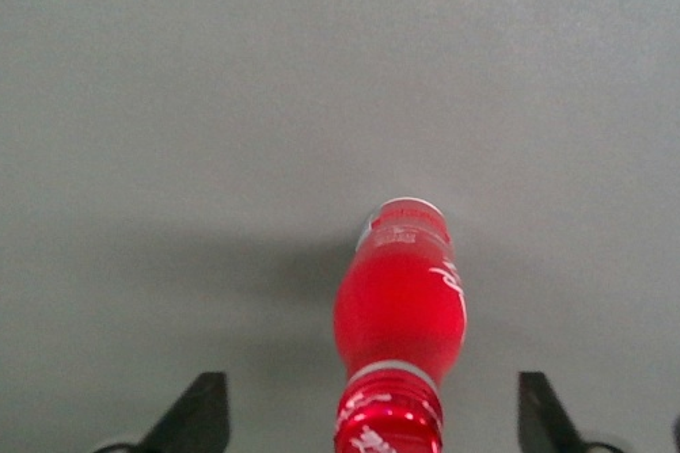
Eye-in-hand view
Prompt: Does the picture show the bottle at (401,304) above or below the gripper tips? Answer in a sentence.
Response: The bottle at (401,304) appears above the gripper tips in the picture.

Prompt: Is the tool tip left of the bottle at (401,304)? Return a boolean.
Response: true

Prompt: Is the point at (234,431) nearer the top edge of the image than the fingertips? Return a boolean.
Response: False.

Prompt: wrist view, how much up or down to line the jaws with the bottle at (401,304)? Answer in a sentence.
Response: In the end effector frame, the vertical misalignment between the approach axis and the bottle at (401,304) is 1.2 cm up.

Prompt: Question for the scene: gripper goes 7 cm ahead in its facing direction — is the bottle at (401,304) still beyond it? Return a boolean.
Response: false

